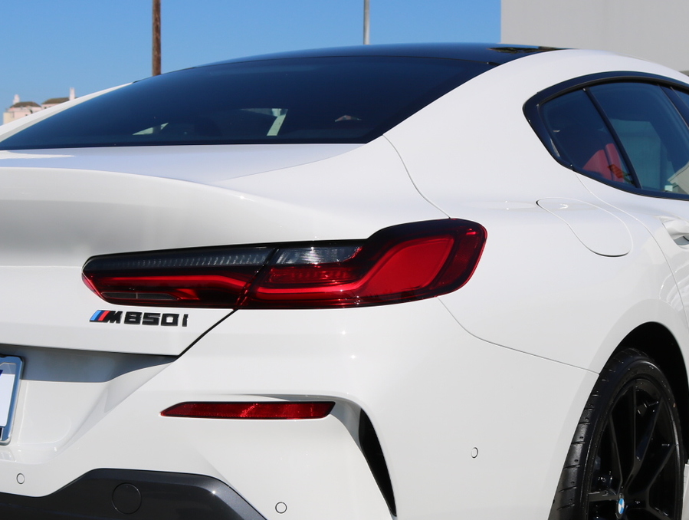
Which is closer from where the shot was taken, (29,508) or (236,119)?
(29,508)

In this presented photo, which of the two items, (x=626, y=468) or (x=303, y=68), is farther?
(x=303, y=68)

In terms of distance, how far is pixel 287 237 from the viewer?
2.23m

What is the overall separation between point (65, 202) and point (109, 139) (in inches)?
28.5

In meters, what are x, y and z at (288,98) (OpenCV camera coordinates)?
(-0.14, -0.41, 3.18)

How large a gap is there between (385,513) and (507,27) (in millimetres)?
25534

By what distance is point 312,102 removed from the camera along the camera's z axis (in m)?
3.10

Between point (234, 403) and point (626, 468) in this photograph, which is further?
point (626, 468)

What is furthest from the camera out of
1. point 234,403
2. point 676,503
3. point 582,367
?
point 676,503

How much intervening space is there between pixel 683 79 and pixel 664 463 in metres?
1.55

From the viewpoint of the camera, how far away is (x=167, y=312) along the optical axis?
2.25 meters

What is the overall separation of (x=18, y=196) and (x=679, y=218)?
1742 mm

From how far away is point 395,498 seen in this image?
2.27 meters

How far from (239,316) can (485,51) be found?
152cm

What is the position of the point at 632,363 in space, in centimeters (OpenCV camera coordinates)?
(68, 24, 285)

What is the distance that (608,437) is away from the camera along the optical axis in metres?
2.83

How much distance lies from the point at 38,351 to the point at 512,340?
0.94 metres

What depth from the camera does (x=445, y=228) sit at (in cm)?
239

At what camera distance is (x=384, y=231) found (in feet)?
7.52

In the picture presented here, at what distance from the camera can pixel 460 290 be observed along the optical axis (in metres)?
2.35

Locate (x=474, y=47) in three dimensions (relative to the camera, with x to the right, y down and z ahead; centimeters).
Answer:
(37, -60, 352)

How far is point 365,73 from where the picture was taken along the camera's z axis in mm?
3288

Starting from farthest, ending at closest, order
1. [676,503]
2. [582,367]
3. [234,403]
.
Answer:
[676,503] → [582,367] → [234,403]
